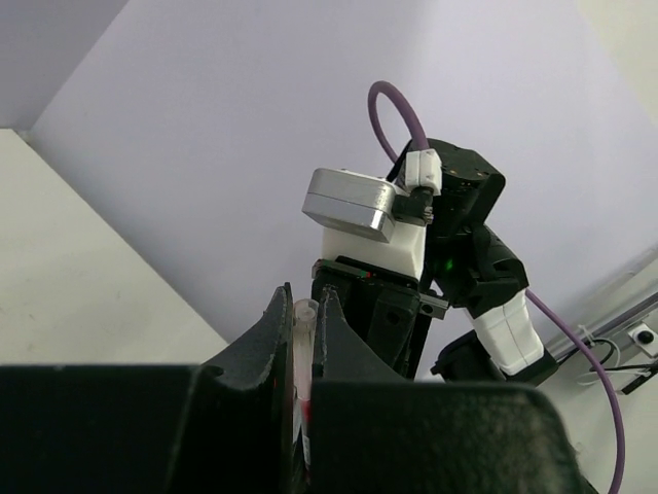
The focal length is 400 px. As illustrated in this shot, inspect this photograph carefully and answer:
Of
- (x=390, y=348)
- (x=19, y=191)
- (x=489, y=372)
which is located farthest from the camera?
(x=19, y=191)

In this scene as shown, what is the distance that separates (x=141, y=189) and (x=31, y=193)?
0.18m

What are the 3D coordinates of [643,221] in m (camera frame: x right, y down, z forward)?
(0.583, -0.051, 0.734)

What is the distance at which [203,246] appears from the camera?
81.9cm

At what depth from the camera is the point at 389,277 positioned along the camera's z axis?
0.23 m

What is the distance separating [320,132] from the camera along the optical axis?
0.74 meters

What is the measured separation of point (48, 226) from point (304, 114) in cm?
46.9

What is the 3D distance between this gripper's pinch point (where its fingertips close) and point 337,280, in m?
0.08

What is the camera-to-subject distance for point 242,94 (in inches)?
28.81

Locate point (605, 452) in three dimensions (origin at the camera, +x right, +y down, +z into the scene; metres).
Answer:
(0.607, 0.443, 0.870)

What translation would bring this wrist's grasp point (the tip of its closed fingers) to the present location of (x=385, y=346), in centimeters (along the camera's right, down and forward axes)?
(3.7, 3.4, 6.6)

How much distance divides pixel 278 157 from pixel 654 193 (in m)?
0.69

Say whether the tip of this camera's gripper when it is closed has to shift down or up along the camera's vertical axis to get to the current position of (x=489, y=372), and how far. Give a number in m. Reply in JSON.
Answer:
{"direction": "down", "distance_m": 0.135}

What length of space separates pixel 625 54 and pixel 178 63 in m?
0.77

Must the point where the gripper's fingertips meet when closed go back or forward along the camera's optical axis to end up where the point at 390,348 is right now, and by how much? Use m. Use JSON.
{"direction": "forward", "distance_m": 0.065}

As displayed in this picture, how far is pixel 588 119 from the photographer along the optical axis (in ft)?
2.28

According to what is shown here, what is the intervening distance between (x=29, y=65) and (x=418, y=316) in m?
0.77

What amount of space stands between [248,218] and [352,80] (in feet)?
1.06

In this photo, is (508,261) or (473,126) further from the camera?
(473,126)

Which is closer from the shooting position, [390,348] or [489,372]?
[390,348]

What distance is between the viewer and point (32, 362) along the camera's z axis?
0.48 metres

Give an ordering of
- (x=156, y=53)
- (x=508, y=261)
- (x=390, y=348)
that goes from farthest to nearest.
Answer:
(x=156, y=53) > (x=508, y=261) > (x=390, y=348)

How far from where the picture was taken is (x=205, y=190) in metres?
0.79

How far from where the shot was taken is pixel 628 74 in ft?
2.21

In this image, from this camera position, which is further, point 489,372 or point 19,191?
point 19,191

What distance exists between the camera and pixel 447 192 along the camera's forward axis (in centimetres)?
25.2

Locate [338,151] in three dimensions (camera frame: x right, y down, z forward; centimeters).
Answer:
(2.1, -18.1, 74.5)
